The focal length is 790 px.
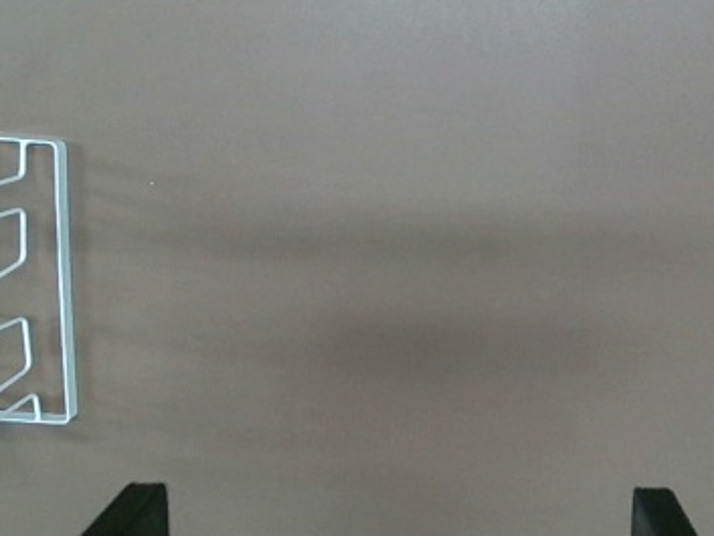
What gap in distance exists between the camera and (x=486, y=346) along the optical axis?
2.016 feet

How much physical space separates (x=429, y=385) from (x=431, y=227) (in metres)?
0.128

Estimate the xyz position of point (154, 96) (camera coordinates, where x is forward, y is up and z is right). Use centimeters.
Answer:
(60.4, 13.0, -15.1)

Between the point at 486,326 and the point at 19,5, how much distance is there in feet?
1.402

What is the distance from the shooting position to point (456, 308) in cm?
61.0

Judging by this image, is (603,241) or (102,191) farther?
(102,191)

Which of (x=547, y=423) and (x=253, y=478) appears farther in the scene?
(x=253, y=478)

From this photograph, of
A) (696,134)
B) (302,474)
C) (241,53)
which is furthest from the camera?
(302,474)

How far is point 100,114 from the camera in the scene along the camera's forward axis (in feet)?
2.015

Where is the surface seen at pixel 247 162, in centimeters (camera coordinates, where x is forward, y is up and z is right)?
(60.6, 8.1, -8.2)

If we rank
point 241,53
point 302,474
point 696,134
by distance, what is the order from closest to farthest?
point 696,134 < point 241,53 < point 302,474

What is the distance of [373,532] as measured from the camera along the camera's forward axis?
671 mm

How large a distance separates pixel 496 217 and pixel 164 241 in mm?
258

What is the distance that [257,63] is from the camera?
0.585m

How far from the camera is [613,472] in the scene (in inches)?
24.62

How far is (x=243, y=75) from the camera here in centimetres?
58.9

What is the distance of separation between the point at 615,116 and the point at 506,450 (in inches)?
10.97

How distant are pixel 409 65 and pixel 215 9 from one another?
0.149m

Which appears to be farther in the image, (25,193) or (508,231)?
(25,193)

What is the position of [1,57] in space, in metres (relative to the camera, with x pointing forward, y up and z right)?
(0.615, 0.160, -0.267)

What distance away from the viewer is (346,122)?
0.586m

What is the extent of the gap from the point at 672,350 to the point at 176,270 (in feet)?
1.288

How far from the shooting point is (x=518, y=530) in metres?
0.651
